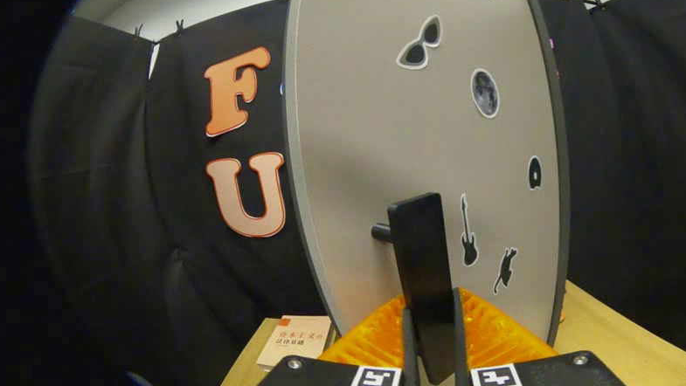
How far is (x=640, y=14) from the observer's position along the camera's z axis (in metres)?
0.407

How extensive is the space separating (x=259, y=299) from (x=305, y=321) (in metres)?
0.376

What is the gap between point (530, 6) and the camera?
27.4 centimetres

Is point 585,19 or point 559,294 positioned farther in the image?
point 585,19

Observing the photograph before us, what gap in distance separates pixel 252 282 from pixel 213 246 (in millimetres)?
209

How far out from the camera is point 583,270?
77.5cm

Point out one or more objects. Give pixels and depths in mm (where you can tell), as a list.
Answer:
- booklet [294,341]: 622 mm
- desk [627,350]: 307 mm
- grey cabinet door [391,110]

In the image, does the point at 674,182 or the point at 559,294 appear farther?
the point at 674,182

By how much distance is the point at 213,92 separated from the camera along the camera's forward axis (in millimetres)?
946

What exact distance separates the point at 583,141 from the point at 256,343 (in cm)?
140.3

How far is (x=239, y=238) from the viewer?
98.7cm

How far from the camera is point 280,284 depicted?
0.986m

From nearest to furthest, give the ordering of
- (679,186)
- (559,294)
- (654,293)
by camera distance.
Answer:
(559,294) < (679,186) < (654,293)

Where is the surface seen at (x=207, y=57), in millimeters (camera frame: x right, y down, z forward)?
(-600, -580, 943)

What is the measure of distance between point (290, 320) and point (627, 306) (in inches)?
52.92

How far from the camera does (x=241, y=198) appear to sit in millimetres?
961

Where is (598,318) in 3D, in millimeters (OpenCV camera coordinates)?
(645, 432, 478)

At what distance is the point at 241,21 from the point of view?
0.911m
